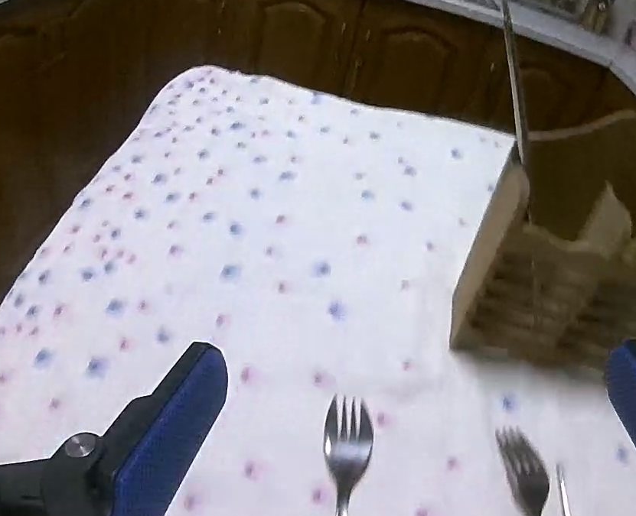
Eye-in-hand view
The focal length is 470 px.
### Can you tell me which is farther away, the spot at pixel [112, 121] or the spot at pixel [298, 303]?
the spot at pixel [112, 121]

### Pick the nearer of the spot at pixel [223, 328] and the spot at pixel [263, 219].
the spot at pixel [223, 328]

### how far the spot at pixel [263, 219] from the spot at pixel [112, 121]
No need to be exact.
124 cm

